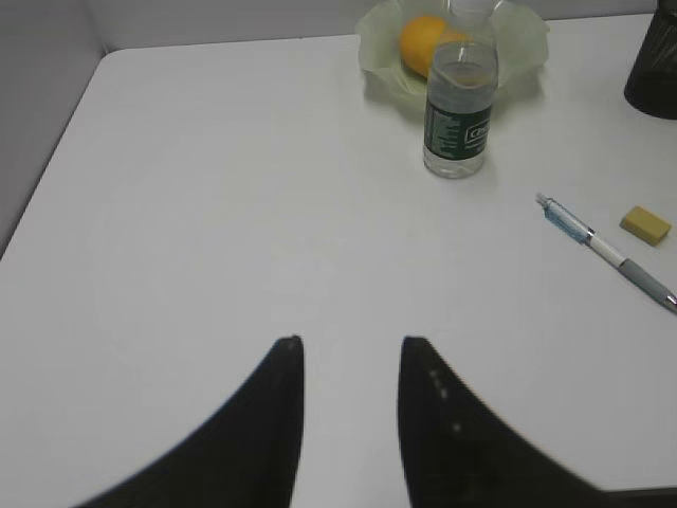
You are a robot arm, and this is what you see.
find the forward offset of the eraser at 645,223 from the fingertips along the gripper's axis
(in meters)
0.313m
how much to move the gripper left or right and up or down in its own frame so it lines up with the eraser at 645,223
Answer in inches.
right: 9.9in, down: 3.0in
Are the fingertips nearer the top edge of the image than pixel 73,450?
yes
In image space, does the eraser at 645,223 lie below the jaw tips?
no
